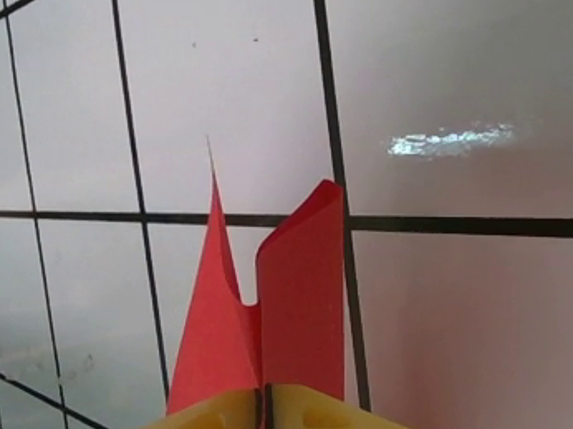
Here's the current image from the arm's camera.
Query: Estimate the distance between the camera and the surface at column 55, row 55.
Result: Roughly 27.7 centimeters.
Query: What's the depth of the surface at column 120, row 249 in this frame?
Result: About 26.4 centimeters from the camera.
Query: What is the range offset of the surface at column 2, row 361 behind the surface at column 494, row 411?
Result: That's about 23.0 centimeters.
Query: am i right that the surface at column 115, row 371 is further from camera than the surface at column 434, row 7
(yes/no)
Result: yes
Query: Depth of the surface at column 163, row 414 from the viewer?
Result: That's 26.3 centimeters.
